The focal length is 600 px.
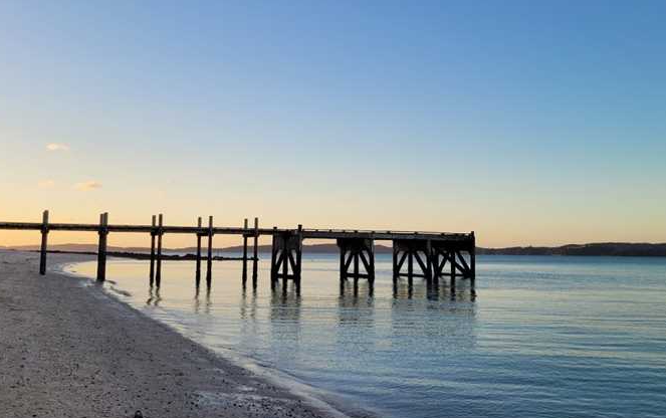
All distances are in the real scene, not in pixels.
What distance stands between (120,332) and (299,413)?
35.2 feet

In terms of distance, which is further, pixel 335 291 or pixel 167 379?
pixel 335 291

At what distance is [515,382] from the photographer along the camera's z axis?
14.6m

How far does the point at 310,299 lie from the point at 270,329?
1509 centimetres

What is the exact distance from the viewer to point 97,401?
1004 centimetres

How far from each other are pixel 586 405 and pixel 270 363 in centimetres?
804

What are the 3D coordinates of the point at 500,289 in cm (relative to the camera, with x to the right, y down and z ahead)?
(1551, 748, 5459)

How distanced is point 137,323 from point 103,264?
94.8 feet

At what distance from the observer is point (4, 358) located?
492 inches

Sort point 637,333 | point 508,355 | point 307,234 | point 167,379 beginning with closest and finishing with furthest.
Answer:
point 167,379 → point 508,355 → point 637,333 → point 307,234

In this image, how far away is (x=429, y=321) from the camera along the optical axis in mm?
27802

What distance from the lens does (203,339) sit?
20.2 metres

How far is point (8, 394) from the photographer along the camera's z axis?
31.9 ft

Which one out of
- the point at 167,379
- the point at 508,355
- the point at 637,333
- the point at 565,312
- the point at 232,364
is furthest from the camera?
the point at 565,312

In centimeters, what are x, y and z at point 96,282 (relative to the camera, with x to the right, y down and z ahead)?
(-1779, 557, 4605)

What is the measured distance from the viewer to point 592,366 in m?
17.1

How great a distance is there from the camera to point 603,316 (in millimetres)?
32069

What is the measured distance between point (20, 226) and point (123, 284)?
28.4ft

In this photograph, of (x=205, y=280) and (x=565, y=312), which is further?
(x=205, y=280)

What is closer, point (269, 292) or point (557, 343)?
point (557, 343)

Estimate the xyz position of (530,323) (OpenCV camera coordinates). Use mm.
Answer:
(9405, 5420, 28056)

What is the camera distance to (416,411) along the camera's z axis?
1166 cm

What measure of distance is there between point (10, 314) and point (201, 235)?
28.5m
